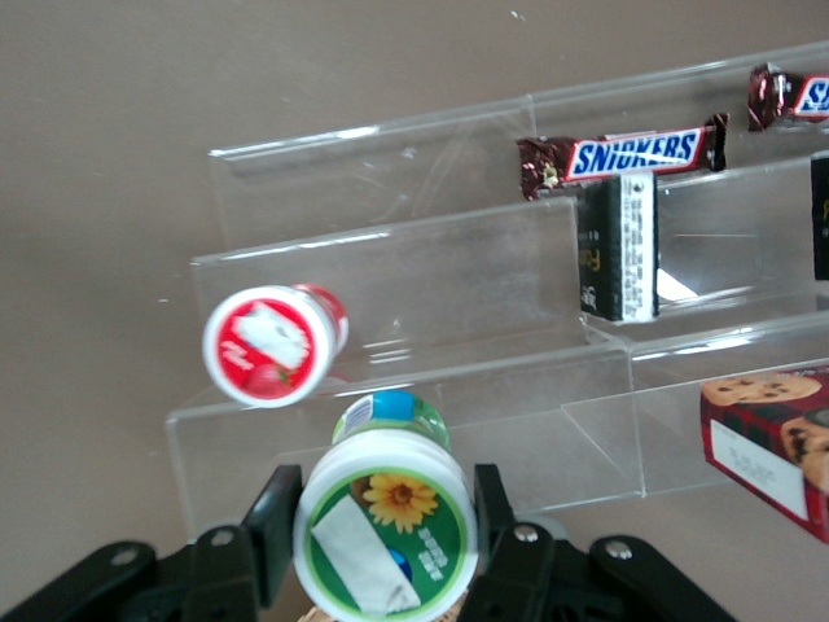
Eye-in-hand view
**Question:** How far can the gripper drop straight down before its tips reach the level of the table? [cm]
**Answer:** approx. 23.9 centimeters

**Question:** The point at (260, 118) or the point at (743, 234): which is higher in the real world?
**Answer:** the point at (743, 234)

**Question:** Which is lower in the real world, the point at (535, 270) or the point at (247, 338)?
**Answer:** the point at (535, 270)

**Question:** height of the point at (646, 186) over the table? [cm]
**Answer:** approx. 14.3 centimeters

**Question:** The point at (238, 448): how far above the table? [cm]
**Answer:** approx. 14.8 centimeters

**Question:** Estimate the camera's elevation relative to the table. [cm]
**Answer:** approx. 38.9 centimeters

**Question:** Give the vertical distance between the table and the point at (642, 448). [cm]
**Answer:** approx. 14.6 centimeters

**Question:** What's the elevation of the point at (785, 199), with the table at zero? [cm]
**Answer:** approx. 4.0 centimeters

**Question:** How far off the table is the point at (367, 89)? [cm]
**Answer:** approx. 0.0 centimeters

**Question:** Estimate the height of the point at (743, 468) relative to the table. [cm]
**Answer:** approx. 18.5 centimeters

